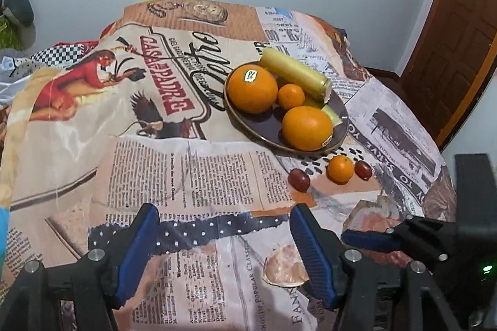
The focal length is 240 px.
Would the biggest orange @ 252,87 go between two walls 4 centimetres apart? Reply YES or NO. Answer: NO
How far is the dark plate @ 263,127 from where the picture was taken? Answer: 30.8 centimetres
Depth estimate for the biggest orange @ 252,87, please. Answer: 28.2 centimetres
